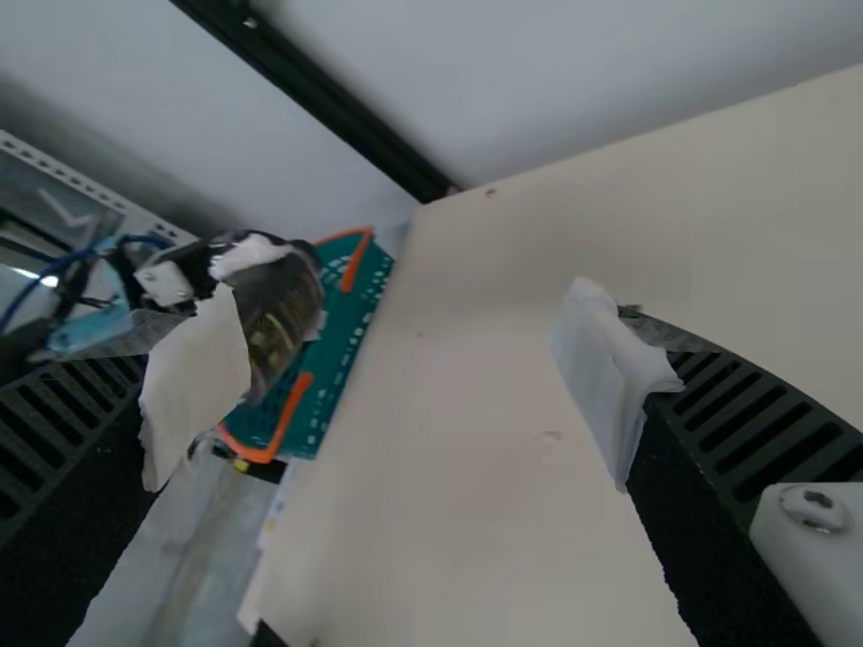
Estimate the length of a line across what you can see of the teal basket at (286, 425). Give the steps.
Actual span: about 35.9 cm
Opposite edges: (256, 462), (374, 242)
Apparent span = sqrt((374 - 256)^2 + (462 - 242)^2) = 250 px
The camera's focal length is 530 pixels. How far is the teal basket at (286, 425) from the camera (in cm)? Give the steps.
Distance = focal length * actual span / apparent span = 530 * 35.9 / 250 = 76.1 cm
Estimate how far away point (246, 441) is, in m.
0.80
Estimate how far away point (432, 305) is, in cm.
68.0
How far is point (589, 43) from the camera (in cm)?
52.6
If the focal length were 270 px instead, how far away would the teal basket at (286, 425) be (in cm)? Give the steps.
Distance = focal length * actual span / apparent span = 270 * 35.9 / 250 = 38.8 cm
